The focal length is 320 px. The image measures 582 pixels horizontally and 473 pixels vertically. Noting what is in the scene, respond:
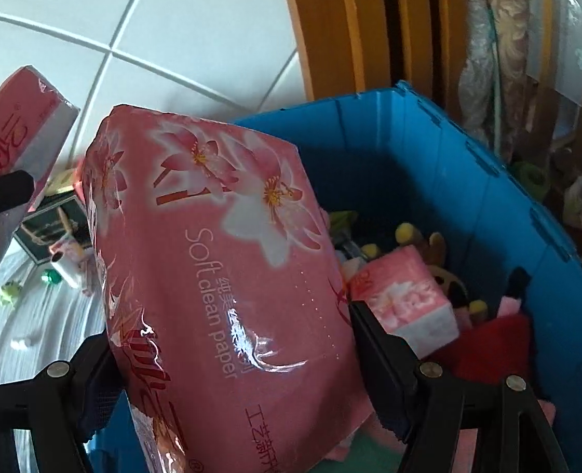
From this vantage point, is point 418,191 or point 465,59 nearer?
point 418,191

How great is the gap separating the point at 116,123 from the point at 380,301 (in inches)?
10.21

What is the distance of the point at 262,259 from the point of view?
9.7 centimetres

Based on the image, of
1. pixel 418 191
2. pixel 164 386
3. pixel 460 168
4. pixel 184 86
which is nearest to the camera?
pixel 164 386

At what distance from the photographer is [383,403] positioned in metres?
0.08

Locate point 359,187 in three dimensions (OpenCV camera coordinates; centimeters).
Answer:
(12.2, -8.6, 55.5)

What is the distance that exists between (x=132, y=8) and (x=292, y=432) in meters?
0.81

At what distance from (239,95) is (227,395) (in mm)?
812

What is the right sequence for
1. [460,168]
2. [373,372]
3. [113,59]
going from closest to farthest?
[373,372]
[460,168]
[113,59]

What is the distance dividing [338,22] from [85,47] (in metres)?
0.60

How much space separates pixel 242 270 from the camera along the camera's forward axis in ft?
0.30

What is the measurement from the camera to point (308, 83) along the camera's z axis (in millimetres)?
713

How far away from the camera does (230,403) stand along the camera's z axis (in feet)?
0.24

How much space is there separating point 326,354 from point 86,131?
84.7 cm

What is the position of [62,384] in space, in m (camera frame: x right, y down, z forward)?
(-0.055, 0.039, 0.059)

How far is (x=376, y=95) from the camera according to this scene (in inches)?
18.03

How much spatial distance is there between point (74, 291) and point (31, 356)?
8.12 inches

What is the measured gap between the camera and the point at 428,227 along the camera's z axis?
45.1 centimetres

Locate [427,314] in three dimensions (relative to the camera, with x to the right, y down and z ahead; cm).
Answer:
(11.2, 6.3, 23.8)

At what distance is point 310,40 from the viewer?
62.0cm

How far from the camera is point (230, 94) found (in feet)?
2.48

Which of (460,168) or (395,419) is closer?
(395,419)
